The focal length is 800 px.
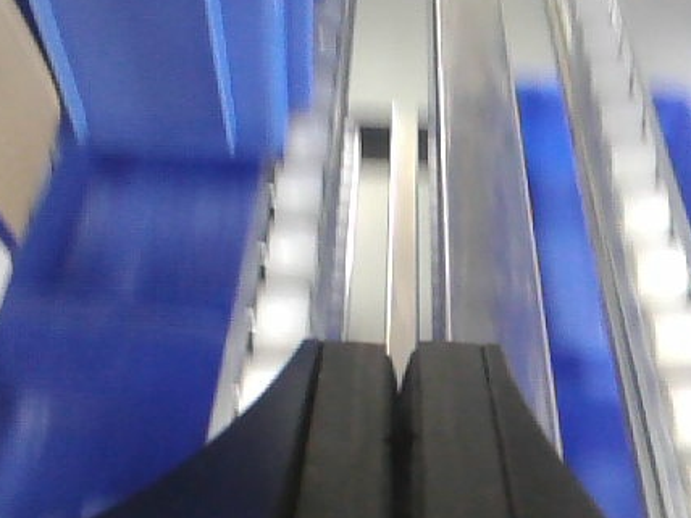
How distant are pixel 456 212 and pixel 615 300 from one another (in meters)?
0.093

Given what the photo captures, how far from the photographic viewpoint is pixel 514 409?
99 millimetres

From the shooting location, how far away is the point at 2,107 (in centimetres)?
31.3

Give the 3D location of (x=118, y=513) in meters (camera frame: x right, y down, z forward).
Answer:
(-0.020, 0.022, 0.072)

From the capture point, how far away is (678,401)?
0.317 metres

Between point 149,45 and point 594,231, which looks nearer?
point 149,45

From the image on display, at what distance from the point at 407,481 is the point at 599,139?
35.6cm

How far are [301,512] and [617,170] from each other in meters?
0.350

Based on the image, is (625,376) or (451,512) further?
(625,376)

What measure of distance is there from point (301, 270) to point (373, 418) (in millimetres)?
259

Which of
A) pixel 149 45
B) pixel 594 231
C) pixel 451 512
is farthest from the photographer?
pixel 594 231

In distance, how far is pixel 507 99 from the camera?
38.8 cm

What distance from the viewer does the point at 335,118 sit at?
441 millimetres

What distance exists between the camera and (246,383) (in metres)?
0.316

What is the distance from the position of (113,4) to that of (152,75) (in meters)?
0.035

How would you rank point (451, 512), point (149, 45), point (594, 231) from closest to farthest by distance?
point (451, 512) < point (149, 45) < point (594, 231)

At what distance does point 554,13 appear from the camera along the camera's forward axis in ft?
1.663

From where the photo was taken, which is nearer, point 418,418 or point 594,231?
point 418,418

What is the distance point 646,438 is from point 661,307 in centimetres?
6.0

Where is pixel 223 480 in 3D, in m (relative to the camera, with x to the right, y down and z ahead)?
(-0.012, 0.022, 0.080)

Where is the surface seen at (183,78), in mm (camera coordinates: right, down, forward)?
(-68, -76, 337)

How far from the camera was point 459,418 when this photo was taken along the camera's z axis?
0.317 ft

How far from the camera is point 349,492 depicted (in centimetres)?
8.6
